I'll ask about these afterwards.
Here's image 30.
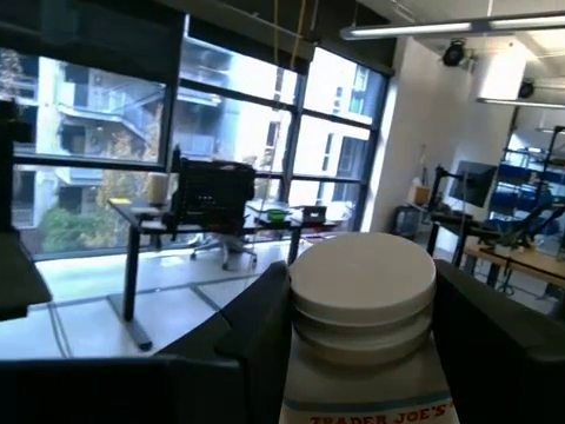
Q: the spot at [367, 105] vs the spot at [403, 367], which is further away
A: the spot at [367, 105]
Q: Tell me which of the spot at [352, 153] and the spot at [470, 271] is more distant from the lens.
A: the spot at [352, 153]
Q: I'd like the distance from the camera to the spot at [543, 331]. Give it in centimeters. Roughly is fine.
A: 6 cm
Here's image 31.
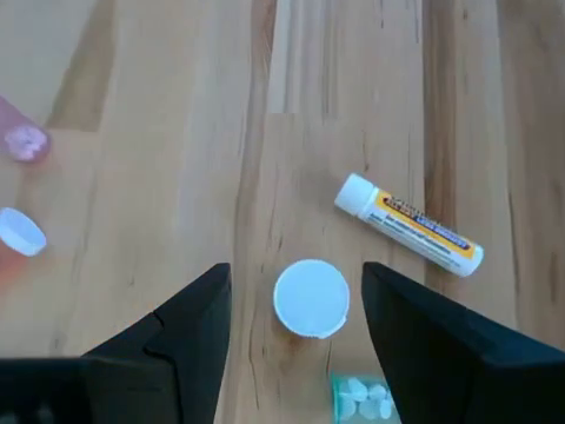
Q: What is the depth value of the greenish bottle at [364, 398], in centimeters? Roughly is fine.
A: 18 cm
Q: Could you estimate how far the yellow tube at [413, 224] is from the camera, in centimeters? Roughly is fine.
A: 18 cm
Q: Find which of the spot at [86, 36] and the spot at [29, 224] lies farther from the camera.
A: the spot at [86, 36]
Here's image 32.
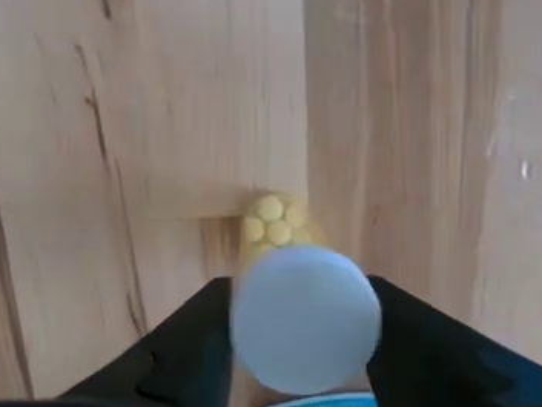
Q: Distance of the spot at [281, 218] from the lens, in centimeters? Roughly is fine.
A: 14 cm
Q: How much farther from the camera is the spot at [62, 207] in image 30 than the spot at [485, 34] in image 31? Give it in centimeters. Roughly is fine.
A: 326 cm
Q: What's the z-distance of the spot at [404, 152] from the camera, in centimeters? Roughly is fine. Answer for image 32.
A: 14 cm
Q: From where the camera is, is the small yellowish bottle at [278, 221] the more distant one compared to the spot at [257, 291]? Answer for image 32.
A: yes
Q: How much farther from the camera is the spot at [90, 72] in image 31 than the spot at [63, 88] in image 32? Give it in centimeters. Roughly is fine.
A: 8 cm
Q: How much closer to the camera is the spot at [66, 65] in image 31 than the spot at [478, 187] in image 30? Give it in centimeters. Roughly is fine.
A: 294 cm
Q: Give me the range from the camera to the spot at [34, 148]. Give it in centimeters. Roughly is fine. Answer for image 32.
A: 13 cm
